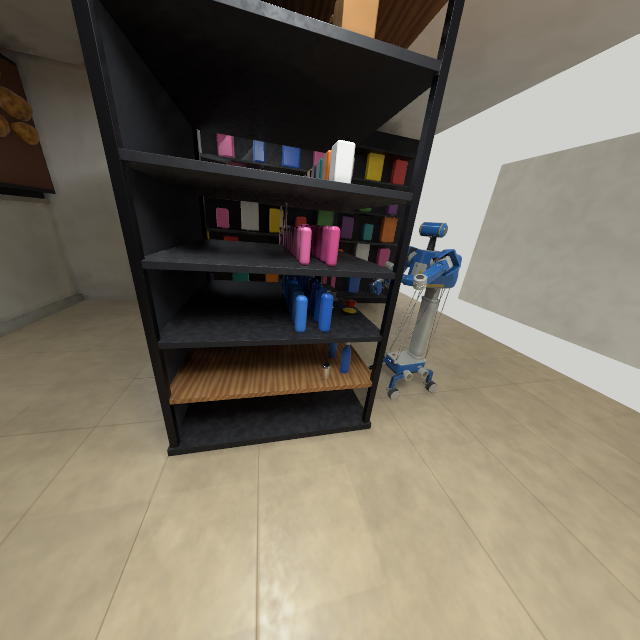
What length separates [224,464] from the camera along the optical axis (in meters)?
1.54

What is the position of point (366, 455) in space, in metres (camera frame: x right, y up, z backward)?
(0.348, -1.015, -1.703)

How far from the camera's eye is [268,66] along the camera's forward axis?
1.16 meters

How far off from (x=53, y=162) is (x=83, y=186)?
39.0 centimetres

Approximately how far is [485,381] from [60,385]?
4437mm

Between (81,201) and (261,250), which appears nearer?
(261,250)

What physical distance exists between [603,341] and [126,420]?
6.58 meters

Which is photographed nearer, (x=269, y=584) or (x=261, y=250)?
(x=269, y=584)

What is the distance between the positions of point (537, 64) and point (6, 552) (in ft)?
17.22

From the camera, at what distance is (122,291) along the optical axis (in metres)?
4.08

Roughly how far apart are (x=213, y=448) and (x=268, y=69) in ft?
7.61

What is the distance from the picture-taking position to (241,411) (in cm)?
190.9

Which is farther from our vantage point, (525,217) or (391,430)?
(525,217)

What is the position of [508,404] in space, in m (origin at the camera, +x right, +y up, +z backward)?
(1.989, -0.892, -2.398)

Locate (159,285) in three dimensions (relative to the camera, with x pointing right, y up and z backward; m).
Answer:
(-0.980, 0.211, -1.387)

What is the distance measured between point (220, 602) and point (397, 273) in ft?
6.04

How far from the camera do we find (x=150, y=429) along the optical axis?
5.714 ft

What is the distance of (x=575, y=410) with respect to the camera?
7.895 ft

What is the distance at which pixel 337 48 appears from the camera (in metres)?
1.00

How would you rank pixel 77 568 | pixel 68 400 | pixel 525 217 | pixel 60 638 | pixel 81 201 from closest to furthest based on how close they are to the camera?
1. pixel 60 638
2. pixel 77 568
3. pixel 68 400
4. pixel 81 201
5. pixel 525 217

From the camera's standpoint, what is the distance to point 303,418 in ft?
6.23

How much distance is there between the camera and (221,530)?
3.994 ft

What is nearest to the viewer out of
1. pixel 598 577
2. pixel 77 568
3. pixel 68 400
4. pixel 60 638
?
pixel 60 638
